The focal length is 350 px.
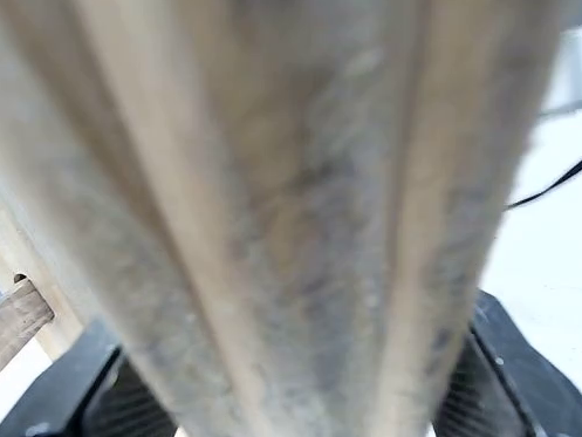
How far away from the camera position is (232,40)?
0.233 ft

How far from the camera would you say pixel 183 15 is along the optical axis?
0.071 m

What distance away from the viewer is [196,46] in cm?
7.1

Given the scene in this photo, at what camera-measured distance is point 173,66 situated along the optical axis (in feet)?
0.235

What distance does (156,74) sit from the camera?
0.072 m

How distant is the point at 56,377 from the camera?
0.060 m

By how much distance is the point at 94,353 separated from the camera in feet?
0.206

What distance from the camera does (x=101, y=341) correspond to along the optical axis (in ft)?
0.212

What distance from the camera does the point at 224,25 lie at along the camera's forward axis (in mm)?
71
